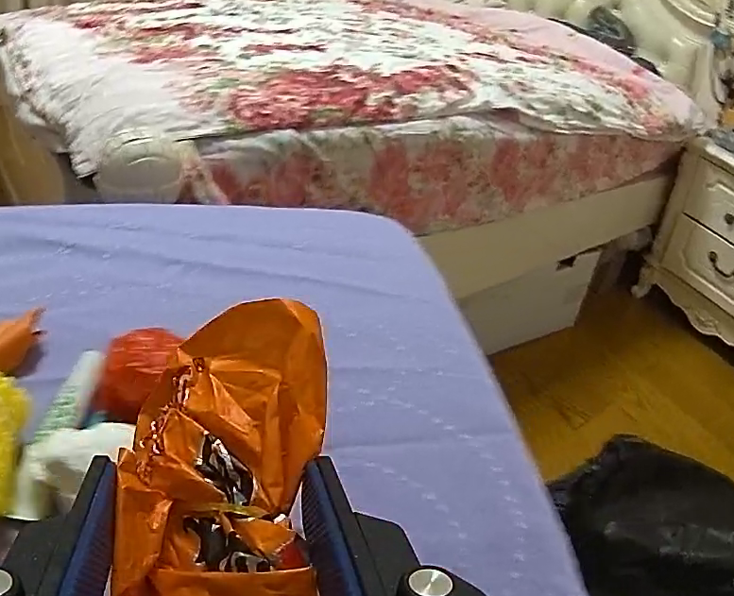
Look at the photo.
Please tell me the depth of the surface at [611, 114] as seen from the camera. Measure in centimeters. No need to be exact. 122 cm
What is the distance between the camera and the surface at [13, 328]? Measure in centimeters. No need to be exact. 26 cm
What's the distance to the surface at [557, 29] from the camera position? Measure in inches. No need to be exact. 69 in
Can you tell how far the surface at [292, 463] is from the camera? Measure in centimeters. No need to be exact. 12 cm
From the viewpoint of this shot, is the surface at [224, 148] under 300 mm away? No
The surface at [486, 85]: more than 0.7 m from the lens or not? Yes
